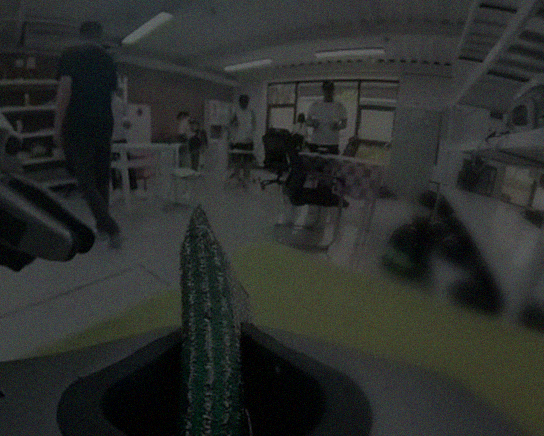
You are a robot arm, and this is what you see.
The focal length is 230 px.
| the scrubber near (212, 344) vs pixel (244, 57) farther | pixel (244, 57) |
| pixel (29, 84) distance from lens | 6.6 ft |
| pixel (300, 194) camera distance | 6.3 ft |
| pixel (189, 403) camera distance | 0.2 ft |
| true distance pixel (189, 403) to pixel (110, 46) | 17.1 ft |
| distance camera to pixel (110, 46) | 9.7 ft |
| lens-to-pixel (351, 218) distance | 10.3 ft |
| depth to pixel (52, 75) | 7.5 ft |
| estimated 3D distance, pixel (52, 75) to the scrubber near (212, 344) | 15.7 ft |
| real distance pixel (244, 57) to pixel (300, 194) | 13.9 ft |
